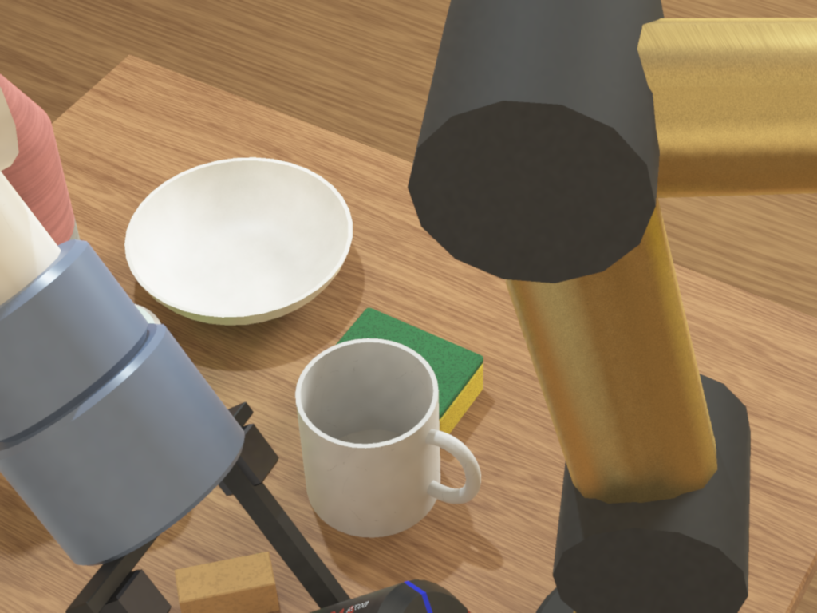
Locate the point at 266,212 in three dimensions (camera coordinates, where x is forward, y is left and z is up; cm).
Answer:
(128.4, 11.2, 7.4)

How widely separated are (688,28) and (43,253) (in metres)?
0.287

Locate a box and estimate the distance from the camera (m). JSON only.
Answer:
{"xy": [228, 586], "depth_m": 1.024}

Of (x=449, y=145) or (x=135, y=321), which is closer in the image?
(x=135, y=321)

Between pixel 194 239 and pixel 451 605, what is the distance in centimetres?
71.1

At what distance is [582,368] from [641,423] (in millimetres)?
48

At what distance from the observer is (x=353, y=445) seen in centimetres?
101.5

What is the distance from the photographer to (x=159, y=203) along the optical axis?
4.137 ft

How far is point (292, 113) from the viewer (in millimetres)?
2612

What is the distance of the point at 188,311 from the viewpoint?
3.836 ft

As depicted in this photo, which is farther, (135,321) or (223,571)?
(223,571)

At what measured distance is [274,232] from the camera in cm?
127.8

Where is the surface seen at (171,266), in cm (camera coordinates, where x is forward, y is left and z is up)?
(124.8, 18.0, 3.0)

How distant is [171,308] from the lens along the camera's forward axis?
1.180m

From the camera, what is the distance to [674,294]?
74.7cm

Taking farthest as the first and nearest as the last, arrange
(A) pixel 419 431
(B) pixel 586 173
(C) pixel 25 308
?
(A) pixel 419 431 > (B) pixel 586 173 > (C) pixel 25 308

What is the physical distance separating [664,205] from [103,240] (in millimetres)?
1319

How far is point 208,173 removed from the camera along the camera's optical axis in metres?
1.278

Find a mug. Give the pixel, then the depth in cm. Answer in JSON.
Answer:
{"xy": [373, 411], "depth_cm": 112.6}
